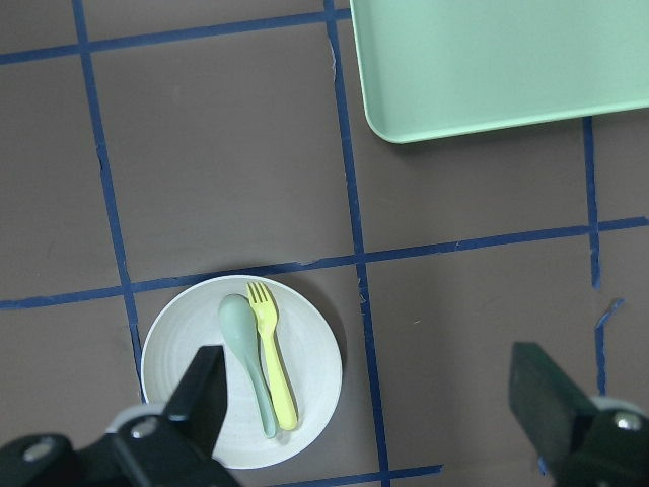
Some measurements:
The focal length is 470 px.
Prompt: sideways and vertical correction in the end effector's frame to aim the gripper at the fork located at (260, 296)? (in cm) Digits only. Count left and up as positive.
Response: +9.2, -8.2

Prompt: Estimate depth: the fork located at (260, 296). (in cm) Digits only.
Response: 48.0

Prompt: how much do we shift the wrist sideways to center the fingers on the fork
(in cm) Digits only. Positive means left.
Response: +9.2

